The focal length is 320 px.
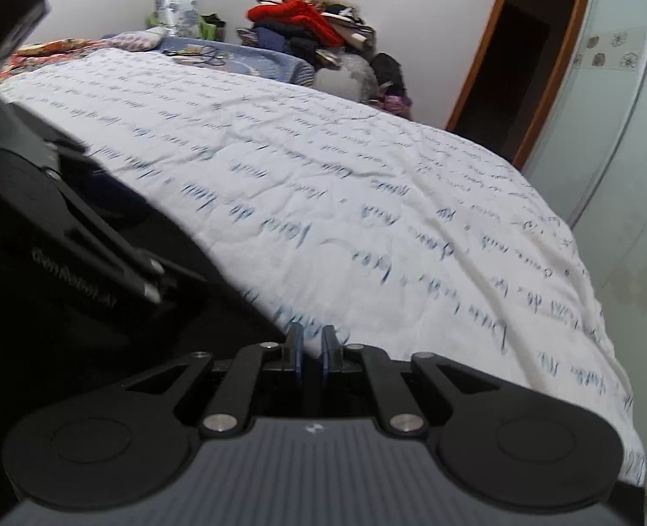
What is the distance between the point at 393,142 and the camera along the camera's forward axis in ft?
1.490

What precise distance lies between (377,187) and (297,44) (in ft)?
6.524

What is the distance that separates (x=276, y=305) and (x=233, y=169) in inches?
6.21

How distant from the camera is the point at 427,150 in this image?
469 millimetres

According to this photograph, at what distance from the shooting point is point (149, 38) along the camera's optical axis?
3.612ft

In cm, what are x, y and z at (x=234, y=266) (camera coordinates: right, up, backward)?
(-5.2, -0.2, -18.1)

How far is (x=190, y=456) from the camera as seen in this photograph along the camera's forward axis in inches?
1.84

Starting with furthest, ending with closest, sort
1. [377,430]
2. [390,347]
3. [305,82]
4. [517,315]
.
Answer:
[305,82], [517,315], [390,347], [377,430]

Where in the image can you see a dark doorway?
[506,73]

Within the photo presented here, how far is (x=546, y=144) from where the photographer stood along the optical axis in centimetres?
114.7

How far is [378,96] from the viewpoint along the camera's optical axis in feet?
7.177

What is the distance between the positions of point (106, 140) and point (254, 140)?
6.61 inches

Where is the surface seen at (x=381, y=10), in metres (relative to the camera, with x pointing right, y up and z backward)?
(0.487, 2.086, -1.978)

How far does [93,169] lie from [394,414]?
20.7 cm

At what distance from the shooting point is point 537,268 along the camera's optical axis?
26.0 centimetres

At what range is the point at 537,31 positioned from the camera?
1.938 meters

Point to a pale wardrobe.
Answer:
(622, 133)

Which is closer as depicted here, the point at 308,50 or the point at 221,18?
the point at 308,50

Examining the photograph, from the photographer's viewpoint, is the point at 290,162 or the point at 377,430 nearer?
the point at 377,430
